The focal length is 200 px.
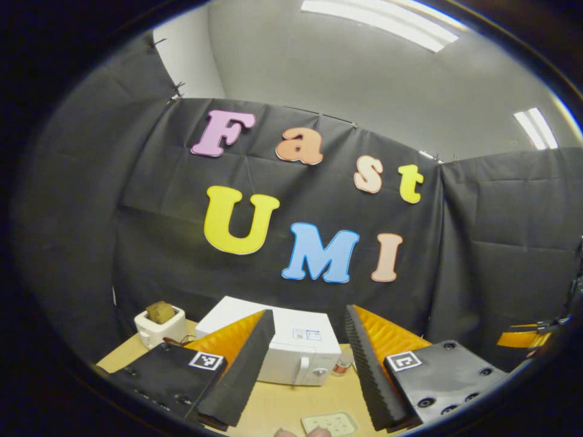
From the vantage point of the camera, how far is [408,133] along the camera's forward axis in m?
2.344

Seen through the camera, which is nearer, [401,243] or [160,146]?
[160,146]

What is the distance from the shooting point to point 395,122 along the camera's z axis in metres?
2.245

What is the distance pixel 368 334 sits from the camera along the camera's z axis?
0.095m

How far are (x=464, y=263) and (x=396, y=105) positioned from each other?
95.95 inches

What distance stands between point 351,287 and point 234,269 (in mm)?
622

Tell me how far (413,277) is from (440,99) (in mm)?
2490

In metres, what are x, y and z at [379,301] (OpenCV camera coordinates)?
(0.514, 0.563, 0.963)

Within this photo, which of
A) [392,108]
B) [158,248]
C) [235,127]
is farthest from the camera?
[392,108]

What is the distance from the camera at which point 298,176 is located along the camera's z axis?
0.996 meters

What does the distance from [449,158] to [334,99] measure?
86.93 inches

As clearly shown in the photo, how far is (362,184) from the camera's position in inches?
41.28

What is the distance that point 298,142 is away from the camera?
1034 mm

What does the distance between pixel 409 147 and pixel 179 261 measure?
1.740 metres

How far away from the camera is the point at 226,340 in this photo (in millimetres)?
94

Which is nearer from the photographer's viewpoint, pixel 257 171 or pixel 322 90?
pixel 257 171

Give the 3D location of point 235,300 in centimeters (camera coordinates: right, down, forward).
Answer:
(-24.1, 38.6, 72.7)

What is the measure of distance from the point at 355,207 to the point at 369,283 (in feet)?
1.617

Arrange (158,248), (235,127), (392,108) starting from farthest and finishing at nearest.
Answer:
(392,108) → (235,127) → (158,248)

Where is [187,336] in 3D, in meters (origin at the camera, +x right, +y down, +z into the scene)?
(-0.477, 0.582, 0.613)

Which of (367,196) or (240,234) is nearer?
(240,234)

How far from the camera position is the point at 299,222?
95.7 cm

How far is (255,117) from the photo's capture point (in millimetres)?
1021
